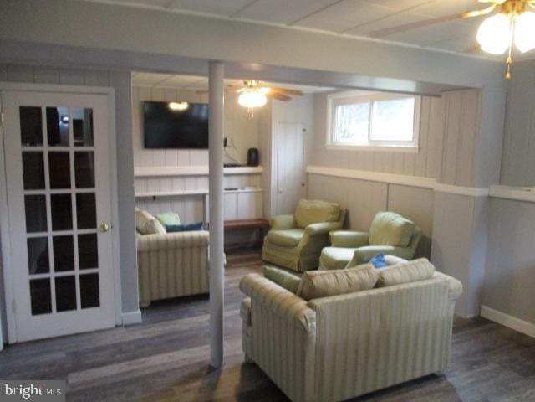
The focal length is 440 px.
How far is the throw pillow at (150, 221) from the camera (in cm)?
470.7
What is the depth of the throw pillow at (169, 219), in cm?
541.0
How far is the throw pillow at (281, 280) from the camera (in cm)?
303.3
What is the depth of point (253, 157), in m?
7.008
